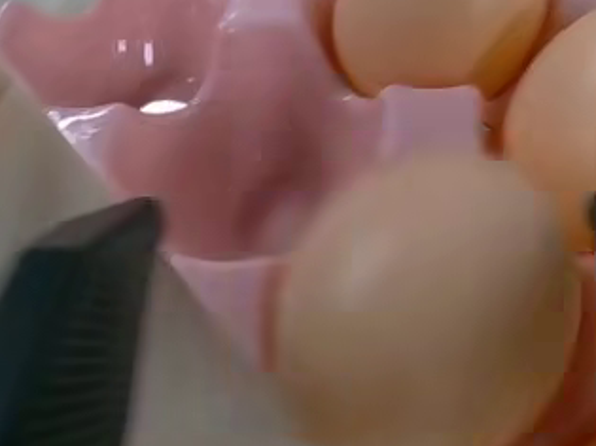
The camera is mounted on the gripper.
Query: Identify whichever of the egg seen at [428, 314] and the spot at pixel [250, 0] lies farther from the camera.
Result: the spot at pixel [250, 0]
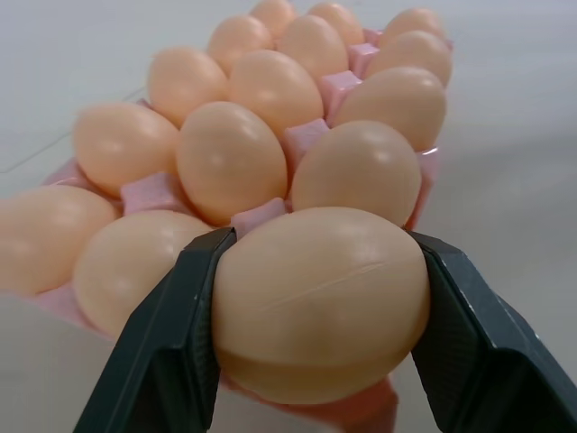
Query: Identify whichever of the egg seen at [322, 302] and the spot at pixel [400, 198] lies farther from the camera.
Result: the spot at pixel [400, 198]
